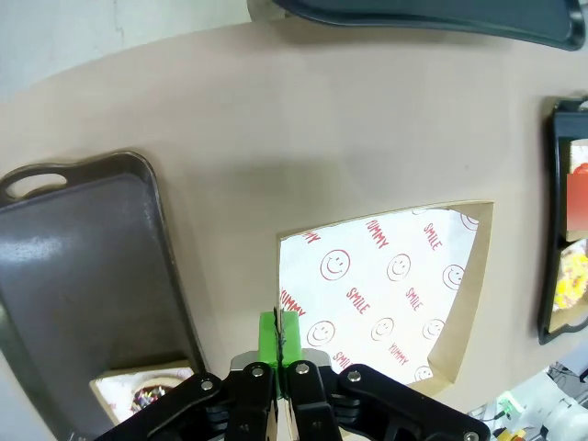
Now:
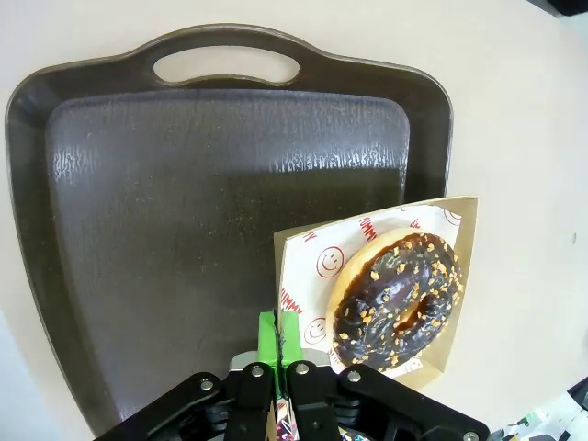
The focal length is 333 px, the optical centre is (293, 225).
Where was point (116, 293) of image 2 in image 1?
[25, 319]
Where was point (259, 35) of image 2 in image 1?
[29, 170]
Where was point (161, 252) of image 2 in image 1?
[37, 292]
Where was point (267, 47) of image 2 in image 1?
[38, 173]
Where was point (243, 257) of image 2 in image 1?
[74, 291]
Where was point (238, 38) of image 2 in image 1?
[23, 173]
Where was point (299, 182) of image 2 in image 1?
[86, 241]
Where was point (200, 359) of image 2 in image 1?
[77, 359]
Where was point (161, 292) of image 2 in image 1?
[44, 316]
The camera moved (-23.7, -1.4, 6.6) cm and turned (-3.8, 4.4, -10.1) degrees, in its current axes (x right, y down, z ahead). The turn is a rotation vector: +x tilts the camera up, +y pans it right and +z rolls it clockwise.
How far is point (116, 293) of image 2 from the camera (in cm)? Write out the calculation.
Match in image 1: (25, 319)
Lens distortion: too large to triangulate
Depth by eye: about 21.4 cm
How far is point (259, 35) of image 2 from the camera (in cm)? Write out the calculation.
Match in image 1: (29, 170)
Lens distortion: too large to triangulate
Depth by eye: about 15.2 cm
